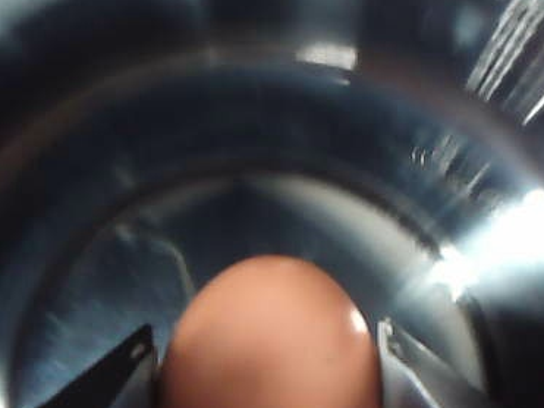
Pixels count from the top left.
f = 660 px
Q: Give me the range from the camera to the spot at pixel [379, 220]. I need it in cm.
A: 19.2
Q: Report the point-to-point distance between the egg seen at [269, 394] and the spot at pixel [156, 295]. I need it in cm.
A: 8.8
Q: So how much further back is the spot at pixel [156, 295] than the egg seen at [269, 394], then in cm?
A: 8.1
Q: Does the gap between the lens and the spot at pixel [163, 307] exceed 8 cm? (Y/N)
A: Y
